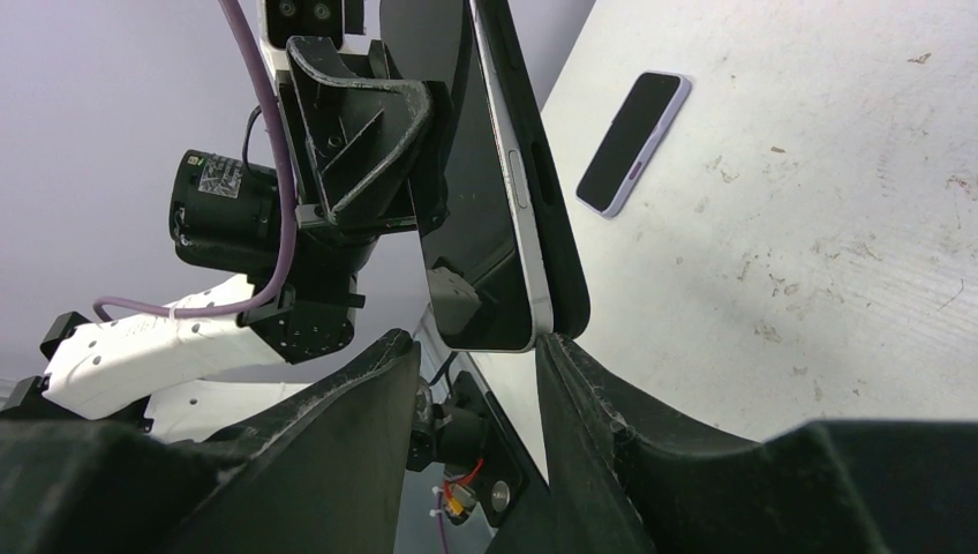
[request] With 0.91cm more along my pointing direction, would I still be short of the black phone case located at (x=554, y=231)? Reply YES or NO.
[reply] YES
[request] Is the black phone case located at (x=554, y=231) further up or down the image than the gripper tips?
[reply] up
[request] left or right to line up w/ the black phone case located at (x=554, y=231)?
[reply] right
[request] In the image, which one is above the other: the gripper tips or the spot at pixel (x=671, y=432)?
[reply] the gripper tips
